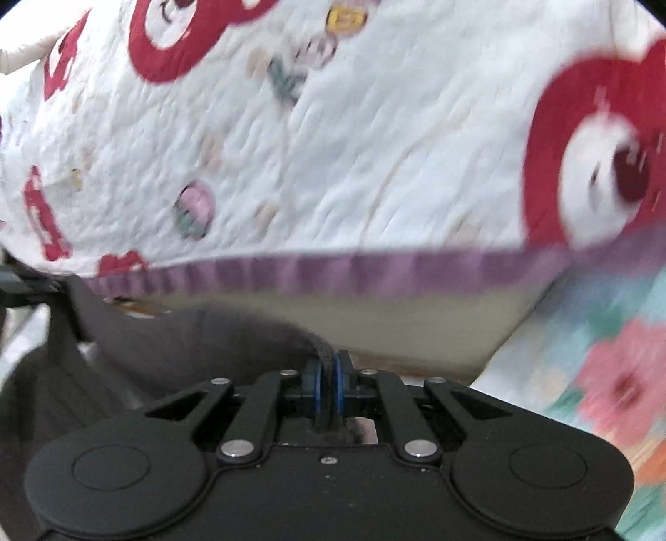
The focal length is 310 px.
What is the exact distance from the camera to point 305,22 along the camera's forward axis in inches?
7.02

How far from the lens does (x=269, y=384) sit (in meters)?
0.089

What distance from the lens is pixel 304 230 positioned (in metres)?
0.278

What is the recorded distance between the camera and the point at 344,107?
21.0 centimetres

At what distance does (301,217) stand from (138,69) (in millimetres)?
263

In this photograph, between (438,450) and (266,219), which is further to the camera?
(266,219)

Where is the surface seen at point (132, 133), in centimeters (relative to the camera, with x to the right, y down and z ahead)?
(-23.1, -18.2, 27.9)

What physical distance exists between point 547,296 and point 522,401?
12.3cm

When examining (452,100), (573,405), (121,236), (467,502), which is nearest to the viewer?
(467,502)

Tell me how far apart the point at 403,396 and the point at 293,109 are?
0.763 feet

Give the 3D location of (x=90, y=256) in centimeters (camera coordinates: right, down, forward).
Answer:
(-43.7, -5.7, 44.4)

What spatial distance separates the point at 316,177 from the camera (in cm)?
24.9

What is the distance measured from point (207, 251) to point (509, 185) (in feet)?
1.019

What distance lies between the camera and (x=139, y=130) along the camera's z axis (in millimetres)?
274

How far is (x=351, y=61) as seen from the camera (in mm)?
188

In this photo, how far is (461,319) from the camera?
1.007 ft

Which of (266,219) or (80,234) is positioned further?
(80,234)

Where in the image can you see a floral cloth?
(603, 366)
